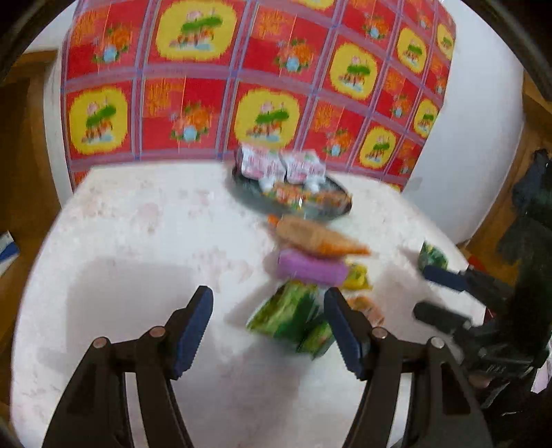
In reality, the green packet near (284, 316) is 1.2 inches wide.
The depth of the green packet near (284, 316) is 4.7 inches.
